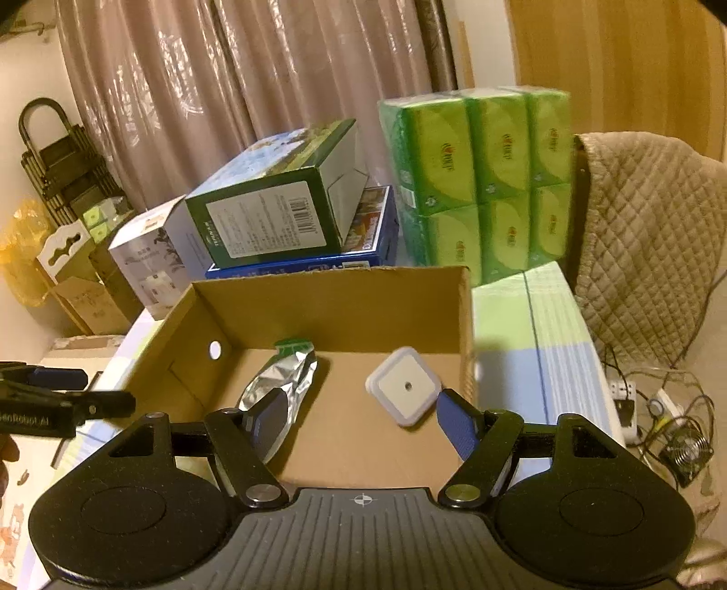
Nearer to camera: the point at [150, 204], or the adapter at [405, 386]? the adapter at [405, 386]
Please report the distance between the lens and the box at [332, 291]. roughly 35.8 centimetres
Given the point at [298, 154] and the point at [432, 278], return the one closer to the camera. the point at [432, 278]
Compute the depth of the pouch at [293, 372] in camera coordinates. roughly 37.8 centimetres
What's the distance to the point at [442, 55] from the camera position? roughly 94.2 centimetres
